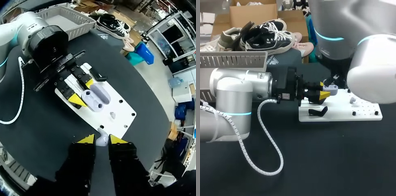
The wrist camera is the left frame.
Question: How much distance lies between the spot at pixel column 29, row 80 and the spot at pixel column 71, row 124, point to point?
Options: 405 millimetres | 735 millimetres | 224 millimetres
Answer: 224 millimetres

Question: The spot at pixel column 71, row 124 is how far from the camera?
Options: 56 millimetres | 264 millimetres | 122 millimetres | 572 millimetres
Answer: 264 millimetres

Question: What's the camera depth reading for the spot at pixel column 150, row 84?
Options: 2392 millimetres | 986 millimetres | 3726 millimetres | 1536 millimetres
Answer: 1536 millimetres

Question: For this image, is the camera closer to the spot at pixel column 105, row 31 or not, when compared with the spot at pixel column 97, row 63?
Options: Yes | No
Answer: No

